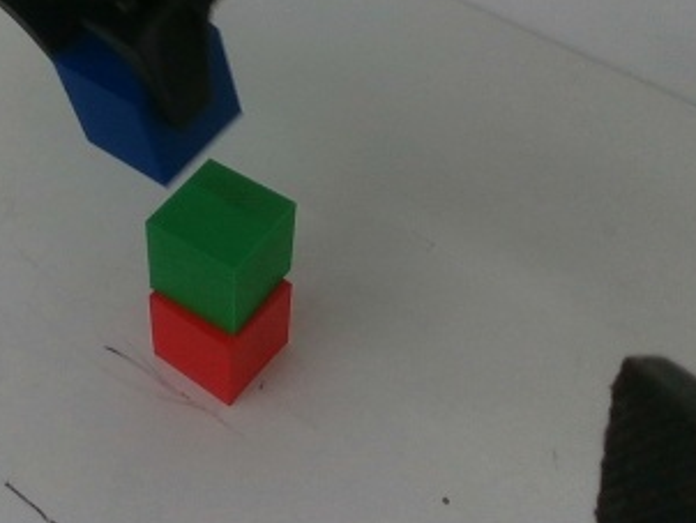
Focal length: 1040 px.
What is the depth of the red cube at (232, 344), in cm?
52.0
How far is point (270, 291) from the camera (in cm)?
48.6
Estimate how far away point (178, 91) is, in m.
0.359
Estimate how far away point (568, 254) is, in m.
0.586
